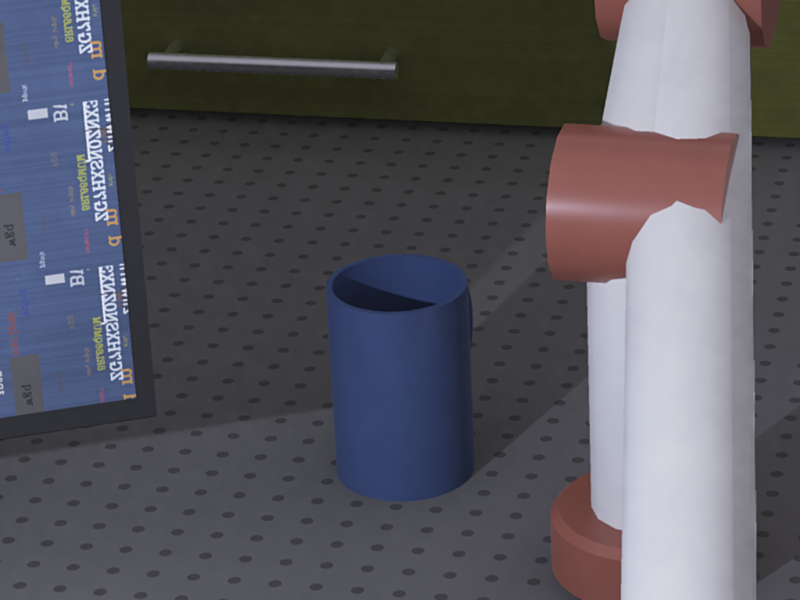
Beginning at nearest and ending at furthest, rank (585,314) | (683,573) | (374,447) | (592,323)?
(683,573), (592,323), (374,447), (585,314)

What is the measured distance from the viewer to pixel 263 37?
1.941 meters

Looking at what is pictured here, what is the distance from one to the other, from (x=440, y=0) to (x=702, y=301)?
65.0cm

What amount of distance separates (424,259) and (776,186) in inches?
15.30

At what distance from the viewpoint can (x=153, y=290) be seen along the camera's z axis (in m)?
1.745

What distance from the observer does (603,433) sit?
4.558ft

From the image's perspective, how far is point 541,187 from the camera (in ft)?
6.087

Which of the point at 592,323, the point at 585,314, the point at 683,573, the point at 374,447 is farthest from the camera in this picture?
the point at 585,314

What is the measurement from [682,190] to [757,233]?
468mm

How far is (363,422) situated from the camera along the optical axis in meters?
1.495

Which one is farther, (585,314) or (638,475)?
(585,314)

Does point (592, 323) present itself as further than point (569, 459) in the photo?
No

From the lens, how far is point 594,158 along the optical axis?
1333mm

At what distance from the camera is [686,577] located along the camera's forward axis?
1216 mm

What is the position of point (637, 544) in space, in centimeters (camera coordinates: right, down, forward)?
(9.7, 10.0, 123.7)

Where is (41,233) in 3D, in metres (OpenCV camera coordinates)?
(-0.160, -0.030, 1.353)

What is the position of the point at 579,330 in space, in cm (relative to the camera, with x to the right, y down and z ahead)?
(9.9, 1.7, 167.3)

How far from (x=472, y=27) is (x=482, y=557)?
0.538 meters

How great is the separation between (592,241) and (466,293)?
16.6 cm

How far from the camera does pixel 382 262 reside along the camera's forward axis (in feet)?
5.002

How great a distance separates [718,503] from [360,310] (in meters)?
0.287

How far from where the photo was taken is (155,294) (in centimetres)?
174.1

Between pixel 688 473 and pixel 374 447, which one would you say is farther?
pixel 374 447
